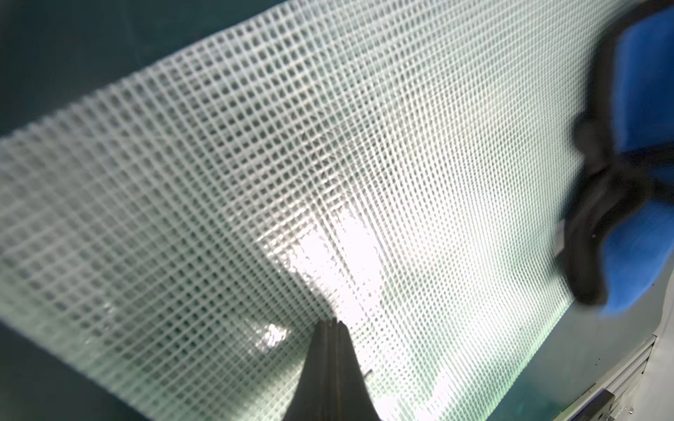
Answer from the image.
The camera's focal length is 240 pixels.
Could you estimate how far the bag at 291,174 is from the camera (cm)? 7.7 cm.
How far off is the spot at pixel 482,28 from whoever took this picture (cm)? 9.0 cm.
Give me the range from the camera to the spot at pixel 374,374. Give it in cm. 11.2 cm.
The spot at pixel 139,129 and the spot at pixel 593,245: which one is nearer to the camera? The spot at pixel 139,129.
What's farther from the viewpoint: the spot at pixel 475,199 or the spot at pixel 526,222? The spot at pixel 526,222.
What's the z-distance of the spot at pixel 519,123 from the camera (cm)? 11.1 cm.
